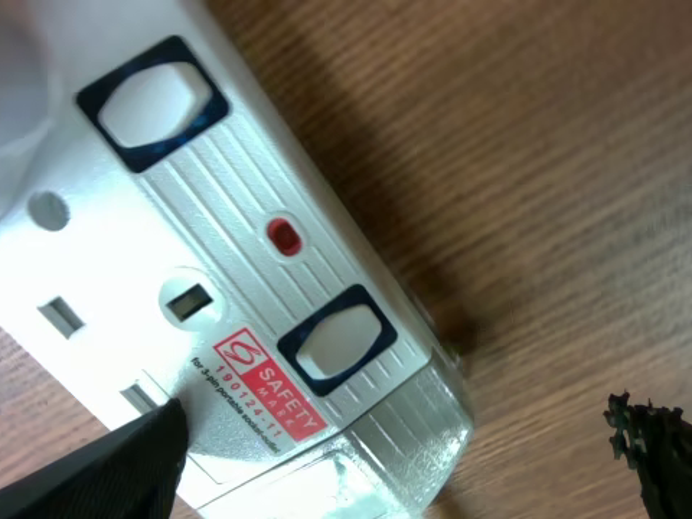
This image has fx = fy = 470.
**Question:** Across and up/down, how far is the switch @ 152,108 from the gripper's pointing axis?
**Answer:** Left 4.4cm, then up 6.2cm

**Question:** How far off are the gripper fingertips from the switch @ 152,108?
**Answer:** 7.6cm

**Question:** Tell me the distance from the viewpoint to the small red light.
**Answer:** 8.8cm

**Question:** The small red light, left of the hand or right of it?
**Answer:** Left

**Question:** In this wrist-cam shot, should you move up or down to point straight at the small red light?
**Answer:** Up

